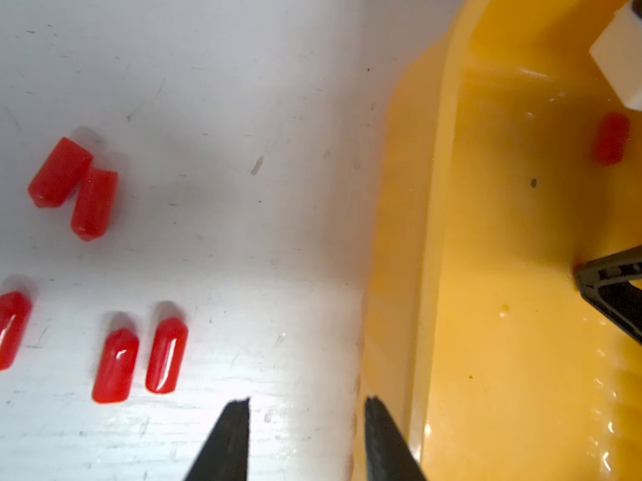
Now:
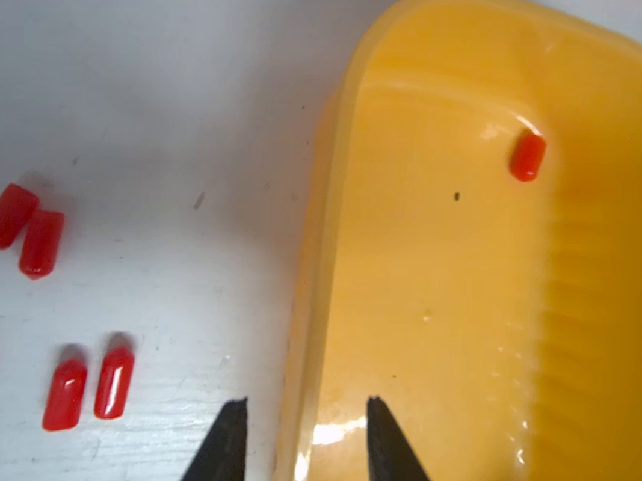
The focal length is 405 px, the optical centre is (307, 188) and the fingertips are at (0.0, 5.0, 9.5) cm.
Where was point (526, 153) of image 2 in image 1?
[610, 134]
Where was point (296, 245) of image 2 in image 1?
[357, 218]
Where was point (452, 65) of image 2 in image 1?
[538, 32]
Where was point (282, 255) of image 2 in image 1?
[341, 228]
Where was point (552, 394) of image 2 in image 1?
[639, 393]
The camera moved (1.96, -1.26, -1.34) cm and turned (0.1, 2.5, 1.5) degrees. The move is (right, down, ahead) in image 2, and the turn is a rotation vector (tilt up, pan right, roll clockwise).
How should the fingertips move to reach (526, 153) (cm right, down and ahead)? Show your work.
Same point in image 1: (610, 134)
Lens distortion: small
Without the rotation = (610, 134) rotated by (-0.1, -2.5, -1.5) degrees = (582, 129)
Parallax in x = 582 - 526 = 56 px
Pixels from centre = 582 - 307 = 275 px
Depth = (focal length * move right - pixels from centre * move ahead) / parallax = (405 * 1.96 - 275 * (-1.34)) / 56 = (793.8 - (-368.5)) / 56 = 1162.3 / 56 = 20.8 cm
Right of the camera = (x - centre x) * depth / focal length = (526 - 307) * 20.8 / 405 = 11.2 cm
Down from the camera = (y - centre y) * depth / focal length = (153 - 188) * 20.8 / 405 = -1.8 cm
From the fingertips = (right, down, depth) - fingertips = (11.2, -1.8, 20.8) - (0.0, 5.0, 9.5) = (11.2, -6.8, 11.3) cm
Is that point where the fingertips would close? no
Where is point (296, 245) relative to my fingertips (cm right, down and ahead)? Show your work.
Same point in image 1: (357, 218)
Lens distortion: small
Without the rotation = (357, 218) rotated by (-0.1, -2.5, -1.5) degrees = (340, 217)
Parallax in x = 340 - 296 = 44 px
Pixels from centre = 340 - 307 = 33 px
Depth = (focal length * move right - pixels from centre * move ahead) / parallax = (405 * 1.96 - 33 * (-1.34)) / 44 = (793.8 - (-44.22)) / 44 = 838.02 / 44 = 19.0 cm
Right of the camera ~ -0.5 cm
Down from the camera ~ 2.5 cm
From the fingertips = (right, down, depth) - fingertips = (-0.5, 2.5, 19.0) - (0.0, 5.0, 9.5) = (-0.5, -2.5, 9.5) cm
Is that point where the fingertips would close? no
